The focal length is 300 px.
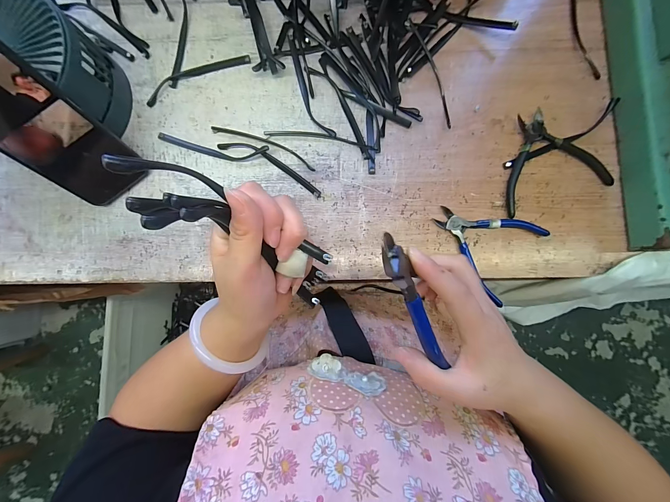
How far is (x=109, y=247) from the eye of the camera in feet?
1.189

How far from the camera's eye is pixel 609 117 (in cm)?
35.5

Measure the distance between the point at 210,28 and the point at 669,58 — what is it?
1.688 ft

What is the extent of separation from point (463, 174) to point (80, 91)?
16.57 inches

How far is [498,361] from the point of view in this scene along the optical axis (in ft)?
0.648

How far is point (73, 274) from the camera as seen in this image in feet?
1.181

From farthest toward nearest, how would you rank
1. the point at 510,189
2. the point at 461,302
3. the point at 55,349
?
1. the point at 55,349
2. the point at 510,189
3. the point at 461,302

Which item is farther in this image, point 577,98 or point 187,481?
point 577,98

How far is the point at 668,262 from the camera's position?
0.336m

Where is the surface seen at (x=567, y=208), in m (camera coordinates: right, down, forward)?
(0.270, -0.049, 0.348)

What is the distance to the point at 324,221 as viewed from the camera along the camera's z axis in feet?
1.164

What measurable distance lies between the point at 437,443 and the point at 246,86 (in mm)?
421

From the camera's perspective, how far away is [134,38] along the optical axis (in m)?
0.379

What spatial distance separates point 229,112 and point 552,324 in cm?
119.8

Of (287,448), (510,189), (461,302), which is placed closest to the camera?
(461,302)

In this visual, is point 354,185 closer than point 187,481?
No

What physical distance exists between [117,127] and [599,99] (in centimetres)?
57.2

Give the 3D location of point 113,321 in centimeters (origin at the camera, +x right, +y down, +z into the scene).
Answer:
(-58.9, 18.9, 79.6)

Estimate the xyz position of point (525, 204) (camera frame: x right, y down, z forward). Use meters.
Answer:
(0.224, -0.054, 0.351)

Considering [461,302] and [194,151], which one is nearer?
[461,302]

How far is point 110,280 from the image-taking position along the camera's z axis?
1.185 ft

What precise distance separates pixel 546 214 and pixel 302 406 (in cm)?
33.8

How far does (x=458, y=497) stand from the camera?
0.194m
